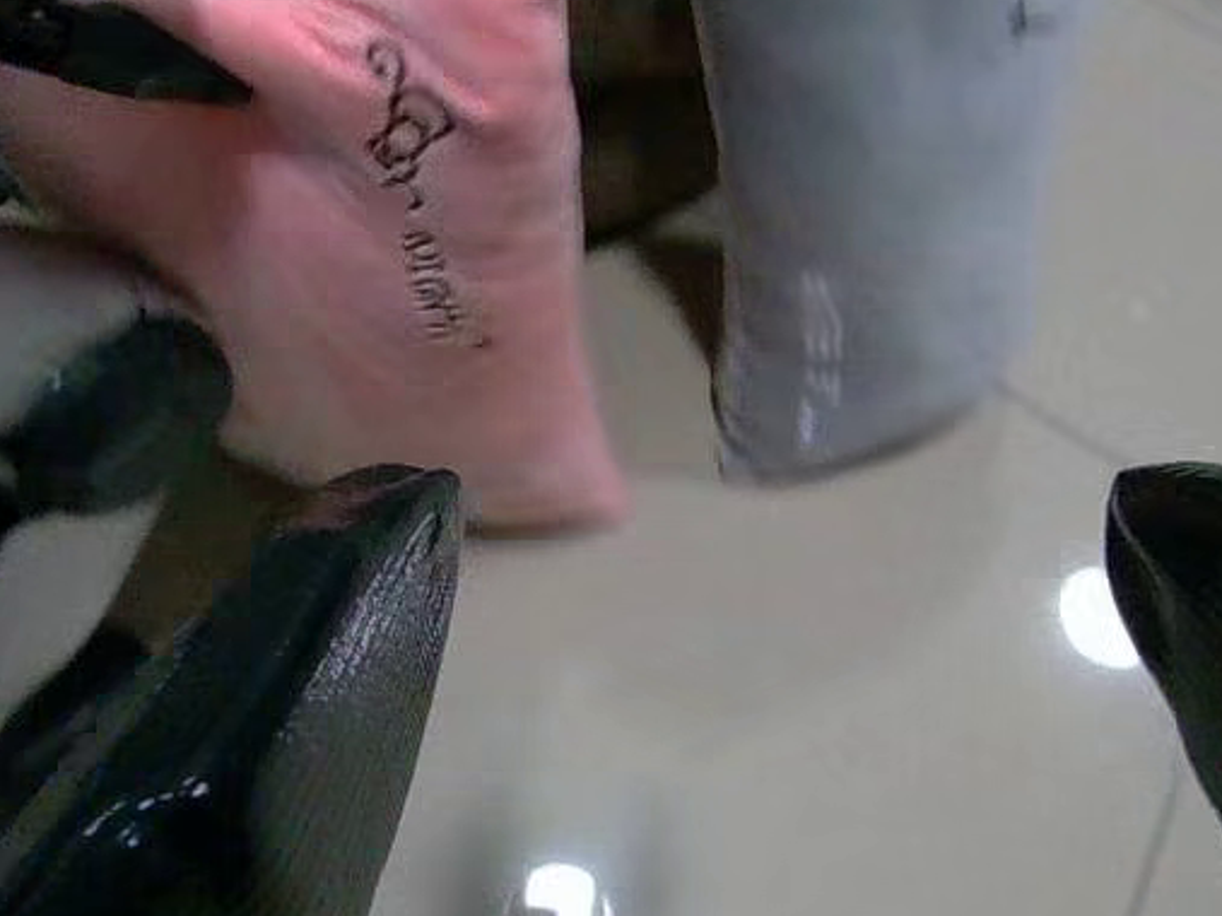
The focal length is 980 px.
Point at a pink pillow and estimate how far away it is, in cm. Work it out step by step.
Position in the image: (350, 186)
Endpoints: (104, 238), (580, 185)
Apparent span = √((580 − 104)² + (238 − 185)²) = 479 px
Real span ≈ 19.0 cm
Depth = focal length × real span ÷ apparent span = 980 × 19.0 ÷ 479 = 38.9 cm
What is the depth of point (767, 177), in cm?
53.2
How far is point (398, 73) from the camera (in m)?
0.349
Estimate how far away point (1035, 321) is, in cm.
80.4
